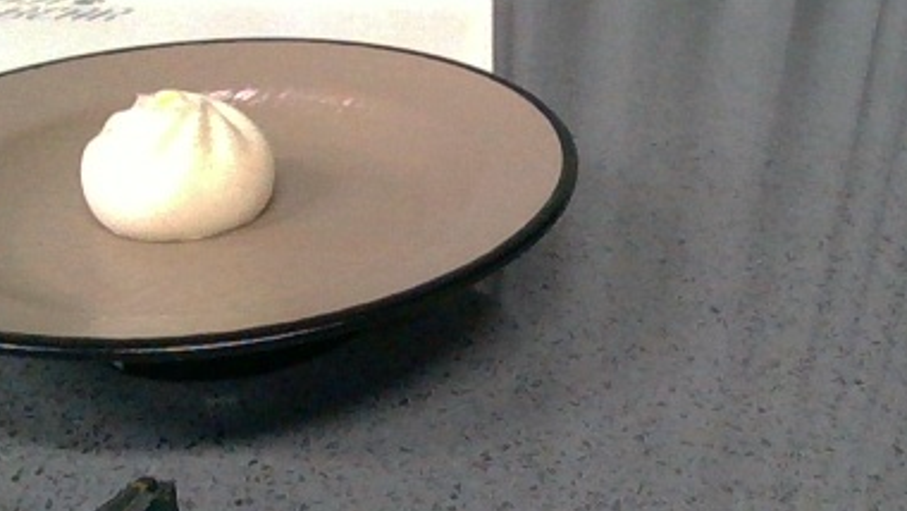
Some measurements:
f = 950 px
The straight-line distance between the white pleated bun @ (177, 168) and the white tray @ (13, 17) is 39.7 centimeters.
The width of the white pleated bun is 5.7 centimeters.
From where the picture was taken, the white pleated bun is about 27.3 centimeters away.
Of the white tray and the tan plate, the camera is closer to the tan plate.
